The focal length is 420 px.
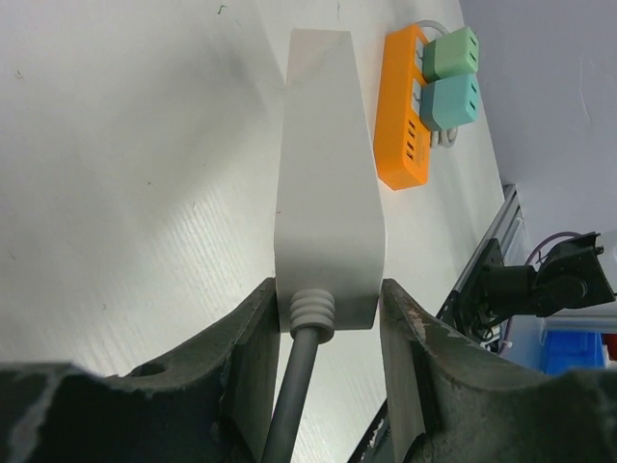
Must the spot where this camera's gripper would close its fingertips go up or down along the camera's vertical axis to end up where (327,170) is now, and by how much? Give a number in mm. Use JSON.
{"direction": "up", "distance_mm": 38}

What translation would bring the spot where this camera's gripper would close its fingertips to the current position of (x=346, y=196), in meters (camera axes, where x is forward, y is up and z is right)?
(-0.028, 0.029, 0.003)

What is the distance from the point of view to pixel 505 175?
75.6 centimetres

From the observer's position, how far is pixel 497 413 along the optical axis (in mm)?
45

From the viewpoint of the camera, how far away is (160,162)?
0.207 m

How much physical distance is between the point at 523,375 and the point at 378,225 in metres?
0.057

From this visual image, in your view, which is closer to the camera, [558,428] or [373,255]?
[558,428]

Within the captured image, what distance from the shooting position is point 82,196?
7.00 inches

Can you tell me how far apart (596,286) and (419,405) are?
1.506 ft

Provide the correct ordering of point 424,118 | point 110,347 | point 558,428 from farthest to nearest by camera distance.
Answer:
point 424,118 > point 110,347 > point 558,428

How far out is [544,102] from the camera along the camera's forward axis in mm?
670

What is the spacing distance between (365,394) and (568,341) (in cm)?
65.1

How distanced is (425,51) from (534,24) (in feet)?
1.234

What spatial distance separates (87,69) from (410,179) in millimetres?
256

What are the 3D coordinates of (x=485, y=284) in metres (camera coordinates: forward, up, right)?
(0.511, -0.066, 0.224)

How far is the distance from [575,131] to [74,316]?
755 millimetres

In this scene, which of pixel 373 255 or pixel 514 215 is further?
pixel 514 215

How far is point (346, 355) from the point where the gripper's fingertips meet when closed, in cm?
17.3

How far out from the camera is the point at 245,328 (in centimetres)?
9.7

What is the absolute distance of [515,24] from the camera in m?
0.647

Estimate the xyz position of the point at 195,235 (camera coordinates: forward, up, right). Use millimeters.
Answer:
(218, -2, -58)

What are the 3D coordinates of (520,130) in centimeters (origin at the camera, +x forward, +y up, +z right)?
(70.9, 17.8, 37.4)

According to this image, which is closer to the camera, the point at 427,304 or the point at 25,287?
the point at 25,287

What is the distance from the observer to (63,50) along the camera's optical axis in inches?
7.02

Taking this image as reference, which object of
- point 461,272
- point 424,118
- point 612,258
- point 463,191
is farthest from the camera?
point 463,191

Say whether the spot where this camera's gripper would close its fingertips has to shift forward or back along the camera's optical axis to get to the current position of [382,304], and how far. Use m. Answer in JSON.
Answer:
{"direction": "back", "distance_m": 0.024}

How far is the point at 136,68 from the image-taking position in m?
0.202
